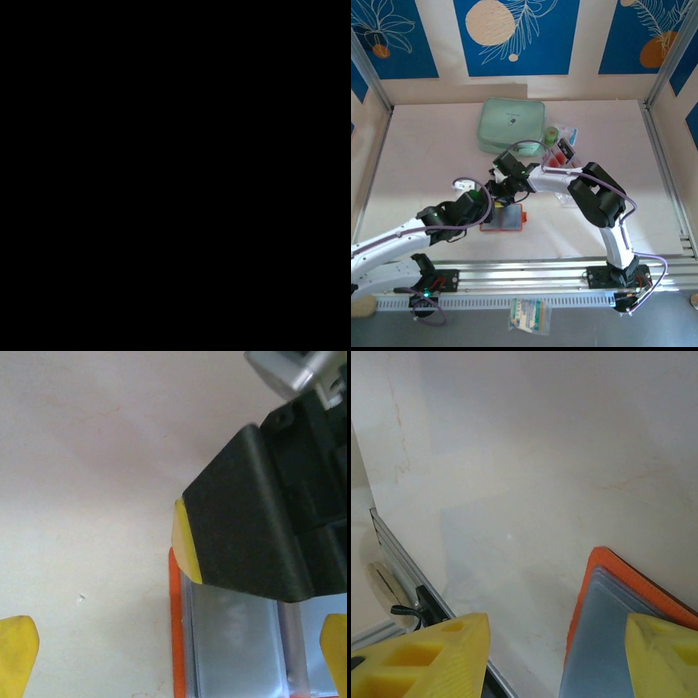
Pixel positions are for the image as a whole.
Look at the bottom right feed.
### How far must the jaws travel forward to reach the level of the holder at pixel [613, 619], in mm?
16 mm

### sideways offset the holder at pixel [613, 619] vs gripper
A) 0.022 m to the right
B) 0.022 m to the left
A) 0.022 m to the right

